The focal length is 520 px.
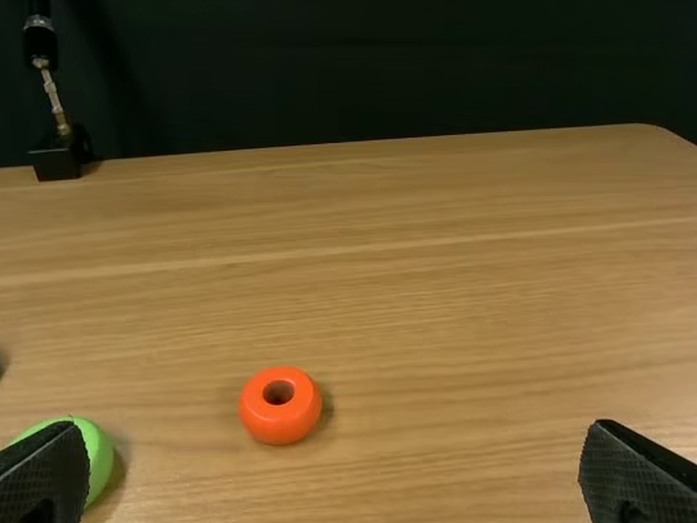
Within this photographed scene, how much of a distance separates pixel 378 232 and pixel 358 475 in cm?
23.2

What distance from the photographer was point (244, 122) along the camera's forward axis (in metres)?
0.67

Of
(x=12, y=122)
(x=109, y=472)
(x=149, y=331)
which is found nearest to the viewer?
(x=109, y=472)

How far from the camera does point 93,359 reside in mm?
320

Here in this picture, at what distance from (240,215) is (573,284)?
0.28m

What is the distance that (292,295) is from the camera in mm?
372

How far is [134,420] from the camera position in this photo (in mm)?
280

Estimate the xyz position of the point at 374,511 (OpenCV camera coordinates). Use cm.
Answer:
(1.2, 11.5, 23.6)

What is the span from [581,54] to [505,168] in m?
0.25

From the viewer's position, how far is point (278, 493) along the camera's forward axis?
0.800ft

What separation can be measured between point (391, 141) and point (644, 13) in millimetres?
362

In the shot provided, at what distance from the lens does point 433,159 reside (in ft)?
1.87

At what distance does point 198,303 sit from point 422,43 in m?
0.45

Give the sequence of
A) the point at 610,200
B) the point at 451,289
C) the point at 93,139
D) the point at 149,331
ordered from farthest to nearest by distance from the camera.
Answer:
the point at 93,139 > the point at 610,200 > the point at 451,289 > the point at 149,331

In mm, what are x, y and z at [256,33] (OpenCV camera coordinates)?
(-110, -274, 611)

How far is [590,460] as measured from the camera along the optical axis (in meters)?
0.09

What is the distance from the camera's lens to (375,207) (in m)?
0.48

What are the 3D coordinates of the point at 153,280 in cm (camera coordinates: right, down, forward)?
(-15.0, 1.4, 38.9)

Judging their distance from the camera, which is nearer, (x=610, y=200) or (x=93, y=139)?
(x=610, y=200)

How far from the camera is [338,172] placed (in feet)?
1.79

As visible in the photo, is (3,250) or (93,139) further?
(93,139)

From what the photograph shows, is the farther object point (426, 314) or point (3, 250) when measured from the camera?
point (3, 250)

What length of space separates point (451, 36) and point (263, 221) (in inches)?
14.37
